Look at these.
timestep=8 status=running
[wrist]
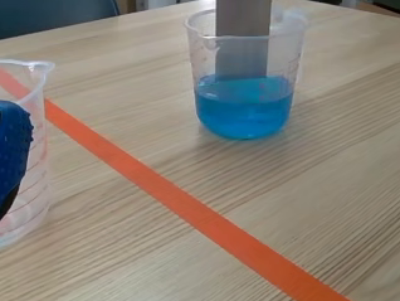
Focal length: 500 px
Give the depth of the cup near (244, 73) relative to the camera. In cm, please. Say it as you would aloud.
Thirty-five centimetres

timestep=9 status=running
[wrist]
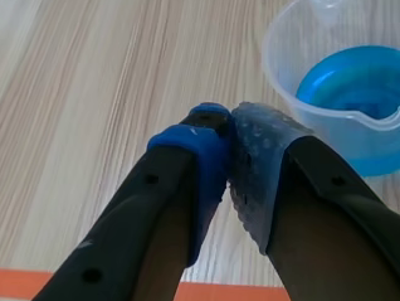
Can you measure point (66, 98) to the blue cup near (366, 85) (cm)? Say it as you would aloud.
Twenty-five centimetres

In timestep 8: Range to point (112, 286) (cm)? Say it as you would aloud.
Twenty-five centimetres

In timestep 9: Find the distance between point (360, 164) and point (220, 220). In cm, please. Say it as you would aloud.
Nine centimetres

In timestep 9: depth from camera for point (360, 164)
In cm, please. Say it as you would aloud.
Twenty-eight centimetres

